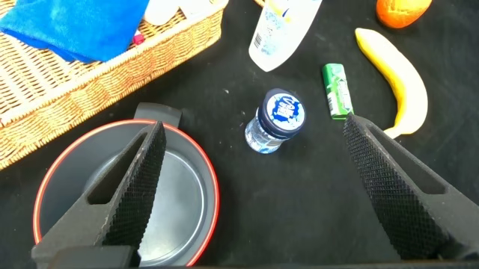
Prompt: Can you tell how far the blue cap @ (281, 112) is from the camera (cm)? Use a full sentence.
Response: The camera sees the blue cap @ (281, 112) at a depth of 23.9 centimetres.

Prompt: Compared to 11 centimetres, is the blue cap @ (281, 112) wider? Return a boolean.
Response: false

